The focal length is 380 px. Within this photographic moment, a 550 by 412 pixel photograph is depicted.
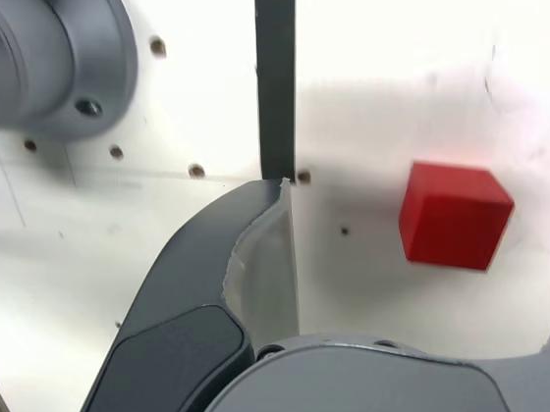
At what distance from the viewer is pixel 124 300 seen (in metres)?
0.30

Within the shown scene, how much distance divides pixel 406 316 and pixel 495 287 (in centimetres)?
5.9

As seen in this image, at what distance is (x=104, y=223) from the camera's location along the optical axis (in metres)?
0.26

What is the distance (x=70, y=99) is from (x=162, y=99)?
0.05 m

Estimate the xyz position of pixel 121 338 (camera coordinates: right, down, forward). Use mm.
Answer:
(-30, 26, 74)

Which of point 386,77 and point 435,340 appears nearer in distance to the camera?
point 386,77

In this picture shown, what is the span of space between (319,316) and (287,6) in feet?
0.64

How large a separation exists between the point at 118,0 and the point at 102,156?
0.09 m

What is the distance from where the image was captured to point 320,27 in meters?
0.18

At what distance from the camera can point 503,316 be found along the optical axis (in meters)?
0.24

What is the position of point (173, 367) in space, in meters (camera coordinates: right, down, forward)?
(-0.018, 0.029, 0.067)

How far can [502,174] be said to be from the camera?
0.657 feet

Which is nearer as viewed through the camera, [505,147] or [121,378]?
[121,378]

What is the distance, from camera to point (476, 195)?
6.58 inches

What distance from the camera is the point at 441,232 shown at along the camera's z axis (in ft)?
0.57

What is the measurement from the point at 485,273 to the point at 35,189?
29.6cm

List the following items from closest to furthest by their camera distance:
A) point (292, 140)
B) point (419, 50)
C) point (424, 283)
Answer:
point (419, 50) → point (292, 140) → point (424, 283)

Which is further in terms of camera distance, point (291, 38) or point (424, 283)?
point (424, 283)

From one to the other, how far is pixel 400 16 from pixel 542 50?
66 millimetres

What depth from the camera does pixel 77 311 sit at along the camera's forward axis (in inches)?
12.27

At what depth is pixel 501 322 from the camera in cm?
24.3

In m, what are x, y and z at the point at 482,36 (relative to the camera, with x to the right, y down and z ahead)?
(0.095, -0.077, 0.174)

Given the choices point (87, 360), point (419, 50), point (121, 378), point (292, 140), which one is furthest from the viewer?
point (87, 360)
